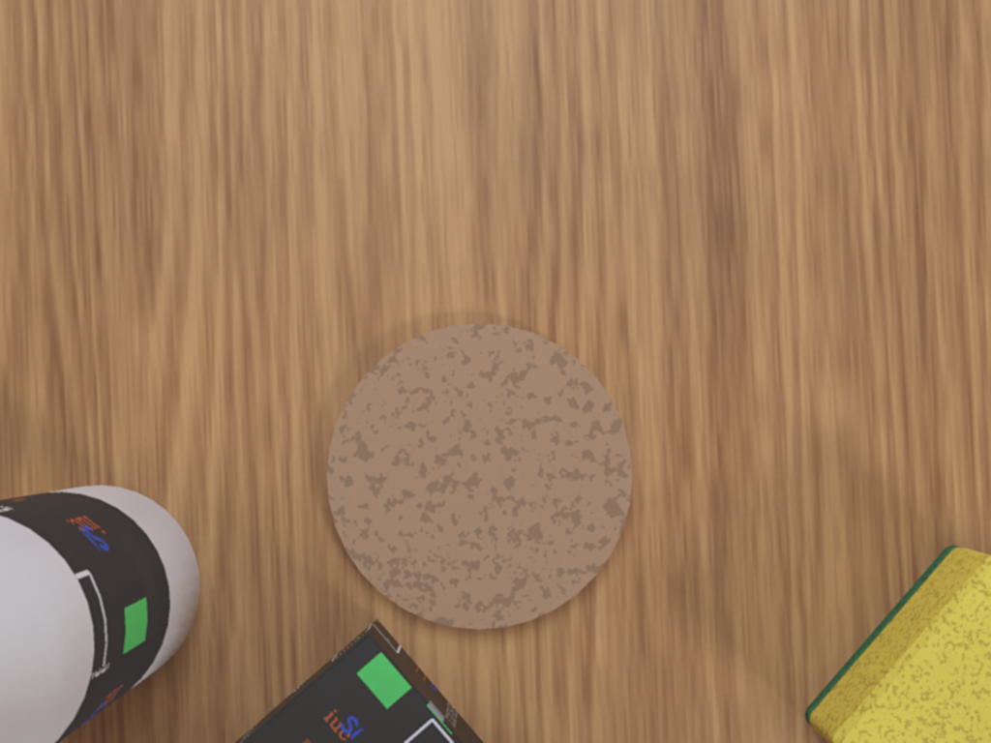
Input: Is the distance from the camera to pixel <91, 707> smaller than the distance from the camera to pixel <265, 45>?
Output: Yes.
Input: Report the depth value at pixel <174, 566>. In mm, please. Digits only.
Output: 408
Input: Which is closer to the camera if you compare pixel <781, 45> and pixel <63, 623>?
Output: pixel <63, 623>
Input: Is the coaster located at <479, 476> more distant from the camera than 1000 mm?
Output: No.
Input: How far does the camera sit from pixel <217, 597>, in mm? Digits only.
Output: 436
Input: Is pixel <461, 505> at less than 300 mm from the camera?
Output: No.
